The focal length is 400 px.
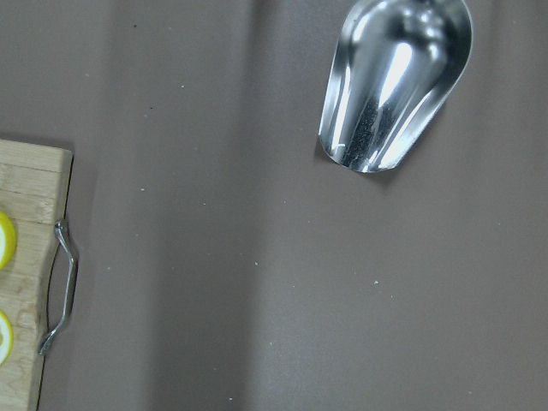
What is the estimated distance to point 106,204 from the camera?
348 millimetres

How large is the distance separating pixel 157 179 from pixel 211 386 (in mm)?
186

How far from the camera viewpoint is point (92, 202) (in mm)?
349

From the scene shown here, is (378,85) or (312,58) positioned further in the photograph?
(312,58)

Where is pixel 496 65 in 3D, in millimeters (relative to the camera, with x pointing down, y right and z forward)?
(-116, 185, 331)

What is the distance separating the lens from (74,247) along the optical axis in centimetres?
35.0

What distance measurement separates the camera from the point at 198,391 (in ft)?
1.128

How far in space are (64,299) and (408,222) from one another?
0.306 meters

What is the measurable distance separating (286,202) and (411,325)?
148 mm

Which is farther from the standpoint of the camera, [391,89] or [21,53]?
[21,53]

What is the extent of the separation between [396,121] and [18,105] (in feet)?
1.079

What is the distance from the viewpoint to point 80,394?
349mm

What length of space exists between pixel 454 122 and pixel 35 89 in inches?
14.40

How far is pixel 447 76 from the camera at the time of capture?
0.993 ft

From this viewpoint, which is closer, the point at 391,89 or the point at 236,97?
the point at 391,89

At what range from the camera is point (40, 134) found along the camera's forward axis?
351mm

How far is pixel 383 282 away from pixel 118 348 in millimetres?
237

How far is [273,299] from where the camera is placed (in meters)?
0.341

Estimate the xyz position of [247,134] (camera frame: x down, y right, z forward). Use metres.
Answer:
(-0.060, -0.024, 0.342)

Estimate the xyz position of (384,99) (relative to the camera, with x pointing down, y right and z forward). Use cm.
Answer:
(-8.3, 8.7, 31.5)

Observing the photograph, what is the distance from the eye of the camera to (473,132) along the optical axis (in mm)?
332
